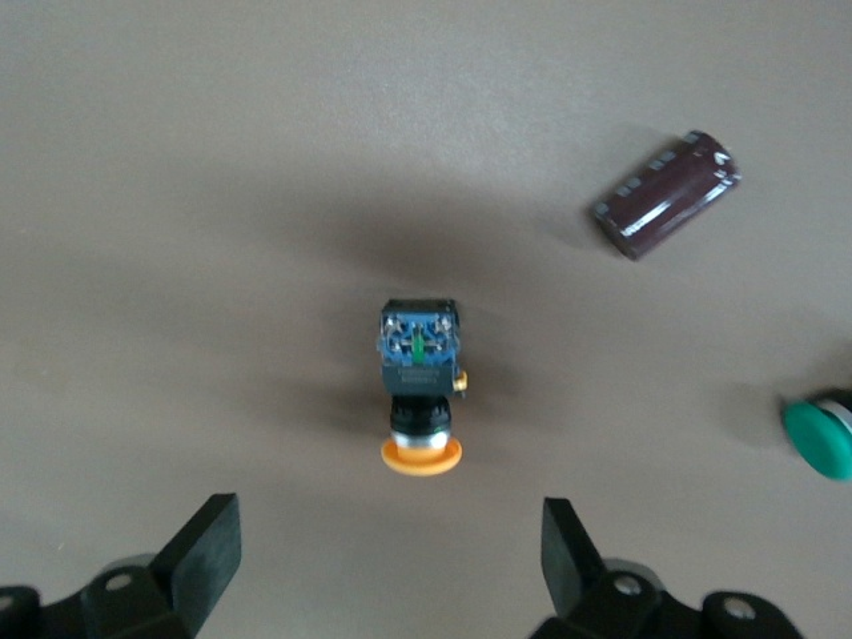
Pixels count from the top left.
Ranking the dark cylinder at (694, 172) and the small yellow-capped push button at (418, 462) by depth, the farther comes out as the small yellow-capped push button.
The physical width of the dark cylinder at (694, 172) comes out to 2.8 centimeters.
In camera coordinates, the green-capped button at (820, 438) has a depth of 23.8 centimeters.
